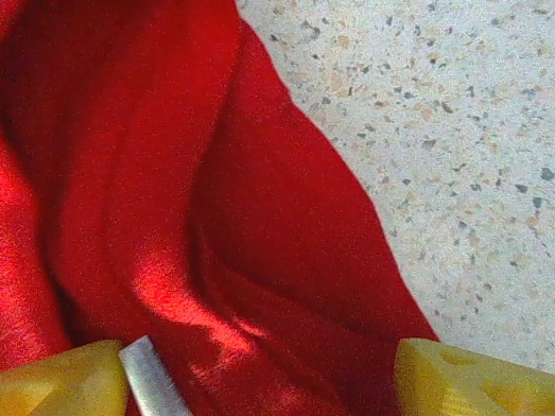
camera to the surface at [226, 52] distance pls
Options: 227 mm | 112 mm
112 mm
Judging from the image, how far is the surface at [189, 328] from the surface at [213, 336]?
7 mm
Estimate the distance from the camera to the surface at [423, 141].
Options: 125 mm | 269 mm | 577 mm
125 mm
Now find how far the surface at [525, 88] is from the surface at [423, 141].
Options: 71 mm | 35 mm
35 mm
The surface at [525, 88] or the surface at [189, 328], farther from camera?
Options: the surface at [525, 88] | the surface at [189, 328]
the surface at [525, 88]
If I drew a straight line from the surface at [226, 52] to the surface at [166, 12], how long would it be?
20 mm
